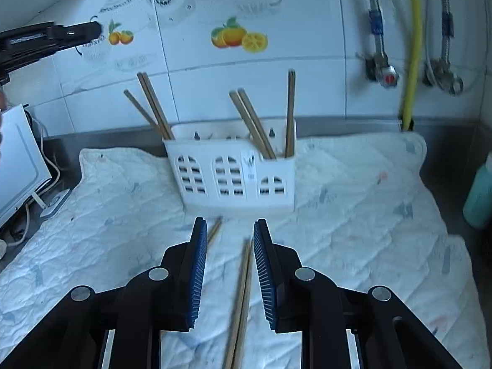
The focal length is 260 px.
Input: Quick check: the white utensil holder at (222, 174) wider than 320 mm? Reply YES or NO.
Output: NO.
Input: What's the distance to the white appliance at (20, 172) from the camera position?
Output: About 522 mm.
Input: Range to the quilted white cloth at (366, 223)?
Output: About 347 mm.
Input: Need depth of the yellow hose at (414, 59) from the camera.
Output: About 326 mm.
